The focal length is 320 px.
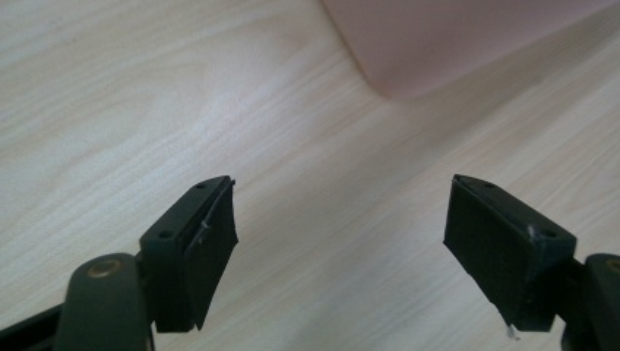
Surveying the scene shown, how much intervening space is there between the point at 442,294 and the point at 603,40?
0.644 feet

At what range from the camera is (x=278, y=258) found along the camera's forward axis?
16.4 centimetres

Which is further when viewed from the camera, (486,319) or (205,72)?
(486,319)

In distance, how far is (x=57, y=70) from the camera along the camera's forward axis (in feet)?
0.475

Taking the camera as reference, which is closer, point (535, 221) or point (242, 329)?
point (535, 221)

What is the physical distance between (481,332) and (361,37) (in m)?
0.186

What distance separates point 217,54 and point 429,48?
118 mm

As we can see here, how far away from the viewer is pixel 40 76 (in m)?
0.143

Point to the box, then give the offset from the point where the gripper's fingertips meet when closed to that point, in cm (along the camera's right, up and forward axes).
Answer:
(452,44), offset (7.3, 8.4, 7.1)

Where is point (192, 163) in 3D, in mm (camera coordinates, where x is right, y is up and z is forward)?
(-58, 6, 156)

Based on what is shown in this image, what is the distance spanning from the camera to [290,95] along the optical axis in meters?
0.165

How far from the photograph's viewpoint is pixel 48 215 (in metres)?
0.143

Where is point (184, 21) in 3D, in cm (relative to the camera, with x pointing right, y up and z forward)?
(-6.2, 7.6, 15.5)

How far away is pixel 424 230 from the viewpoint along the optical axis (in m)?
0.181

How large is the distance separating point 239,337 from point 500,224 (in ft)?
0.448

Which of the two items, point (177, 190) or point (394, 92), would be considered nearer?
point (177, 190)

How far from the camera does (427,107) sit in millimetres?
181

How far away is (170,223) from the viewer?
0.238ft
